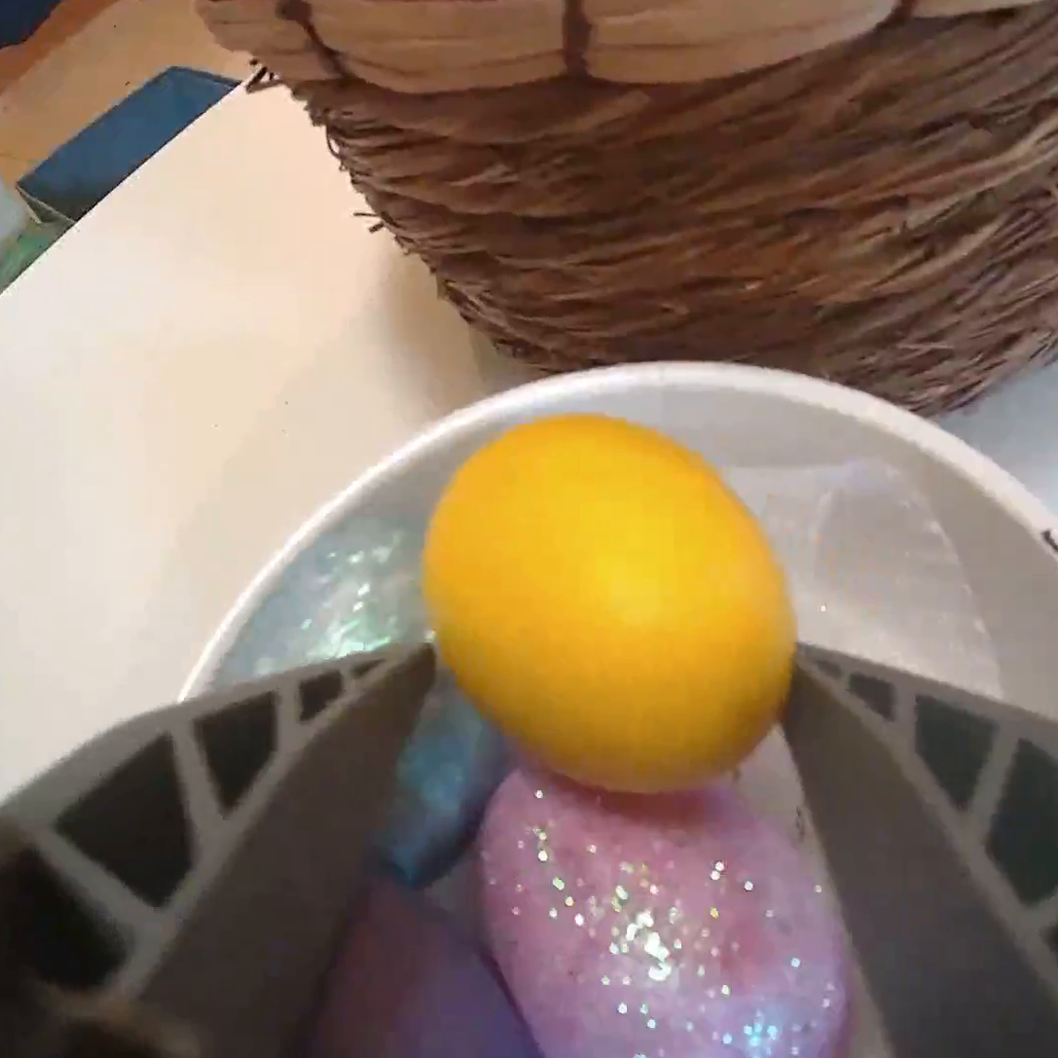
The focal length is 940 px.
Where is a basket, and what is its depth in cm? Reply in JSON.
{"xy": [842, 88], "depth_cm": 12.0}
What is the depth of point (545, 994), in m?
0.10
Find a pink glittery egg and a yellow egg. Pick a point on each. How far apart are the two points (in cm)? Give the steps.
Pink glittery egg: pixel (669, 946), depth ≈ 10.0 cm
Yellow egg: pixel (600, 577), depth ≈ 9.7 cm
Offset in the image plane ≈ 4.2 cm
Depth offset = 10.0 - 9.7 = 0.3 cm
Total distance = √(offset in the image plane² + depth offset²) = √(4.2² + 0.3²) = 4.2 cm
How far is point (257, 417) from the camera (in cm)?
24.7
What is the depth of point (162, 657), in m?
0.20
